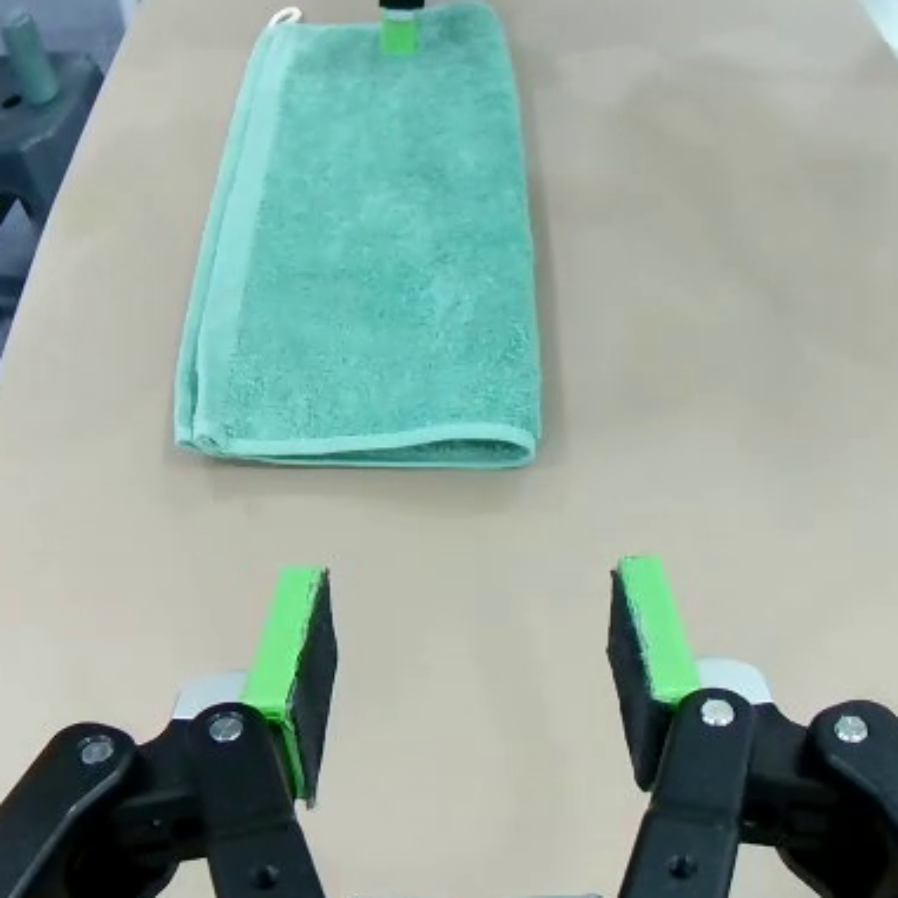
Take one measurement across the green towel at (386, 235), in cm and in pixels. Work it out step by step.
Actual span: about 17.7 cm
Opposite edges: (203, 235), (529, 235)
Span in the image = 529 - 203 = 326 px
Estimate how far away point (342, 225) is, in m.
0.46
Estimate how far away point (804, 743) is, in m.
0.10
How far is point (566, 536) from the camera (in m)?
0.37
